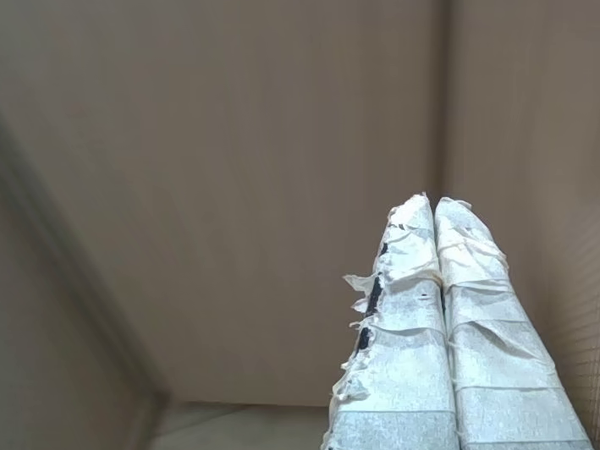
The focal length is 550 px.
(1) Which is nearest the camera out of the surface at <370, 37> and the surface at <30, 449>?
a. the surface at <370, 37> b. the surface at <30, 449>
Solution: a
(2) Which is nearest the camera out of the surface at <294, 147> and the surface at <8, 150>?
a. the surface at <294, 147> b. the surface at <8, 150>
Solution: a
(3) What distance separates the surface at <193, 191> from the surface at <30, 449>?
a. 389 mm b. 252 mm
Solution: a
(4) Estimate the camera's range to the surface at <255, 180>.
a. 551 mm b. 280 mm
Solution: a
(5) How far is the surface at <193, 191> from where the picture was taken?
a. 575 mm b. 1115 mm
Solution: a
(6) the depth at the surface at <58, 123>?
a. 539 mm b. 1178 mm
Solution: a
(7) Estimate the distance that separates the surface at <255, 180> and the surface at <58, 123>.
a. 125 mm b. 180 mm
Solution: b
